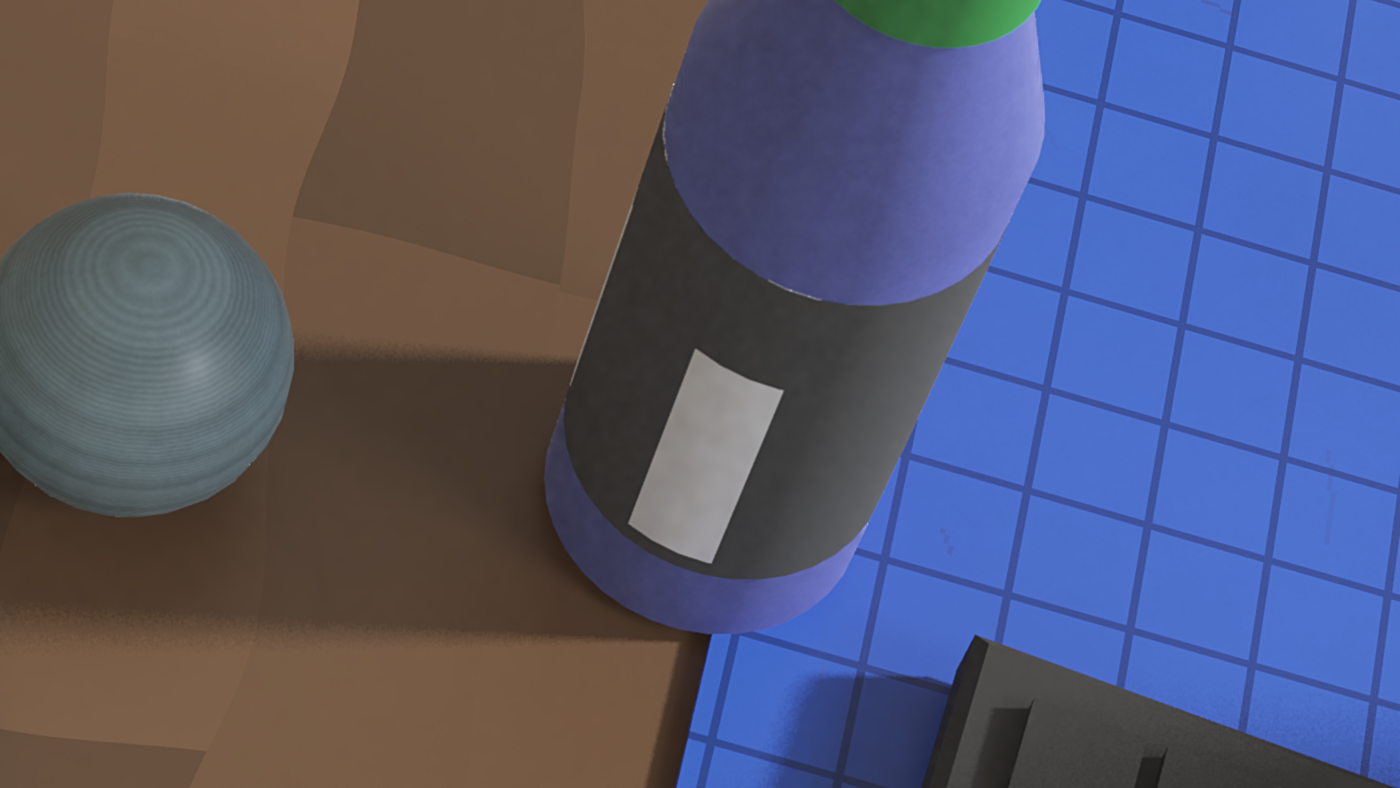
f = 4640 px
Who's farther from the camera here, the spot at pixel (1297,214) or the ball at pixel (138,355)?
It would be the spot at pixel (1297,214).
Along the viewing direction, how far away is the spot at pixel (758,290)?
Maybe 57 cm.
Tell me how far into the scene the spot at pixel (188,781) sits, measured from the camera.
Estimated at 61 cm.
i need the depth for the spot at pixel (593,344)
Estimated at 61 cm.
How far into the scene is the spot at pixel (1005,643), counting from the camera?
Approximately 64 cm.
Please report the distance between the lens and the spot at pixel (705,725).
About 62 cm from the camera.
Estimate the distance between the camera and the spot at pixel (143,444).
It's about 60 cm away.
